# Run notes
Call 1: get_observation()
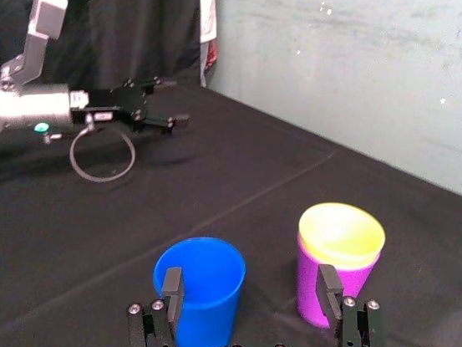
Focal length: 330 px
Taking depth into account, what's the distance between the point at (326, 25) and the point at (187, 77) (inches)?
17.4
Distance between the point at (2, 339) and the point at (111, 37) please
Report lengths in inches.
30.6
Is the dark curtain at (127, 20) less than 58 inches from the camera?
yes
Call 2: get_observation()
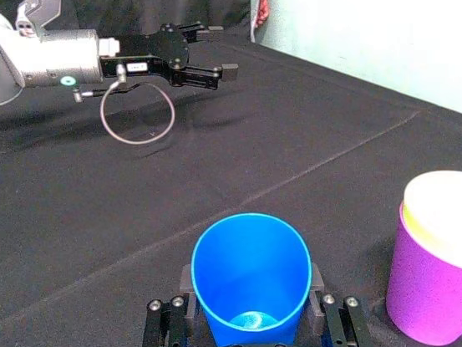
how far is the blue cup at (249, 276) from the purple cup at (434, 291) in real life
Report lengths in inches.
3.8
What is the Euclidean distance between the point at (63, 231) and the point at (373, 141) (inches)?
13.8
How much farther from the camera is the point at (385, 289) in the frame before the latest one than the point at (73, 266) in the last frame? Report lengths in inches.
2.2
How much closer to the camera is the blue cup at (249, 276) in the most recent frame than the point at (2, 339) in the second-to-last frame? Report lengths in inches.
2.9
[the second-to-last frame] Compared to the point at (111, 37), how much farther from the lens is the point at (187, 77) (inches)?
7.6
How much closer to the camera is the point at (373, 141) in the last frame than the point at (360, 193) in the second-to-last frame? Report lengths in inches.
2.6
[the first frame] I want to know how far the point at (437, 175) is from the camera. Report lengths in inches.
28.9
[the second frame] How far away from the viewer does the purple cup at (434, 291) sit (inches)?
6.6
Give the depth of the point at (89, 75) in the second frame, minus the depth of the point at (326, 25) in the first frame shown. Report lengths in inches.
-19.5
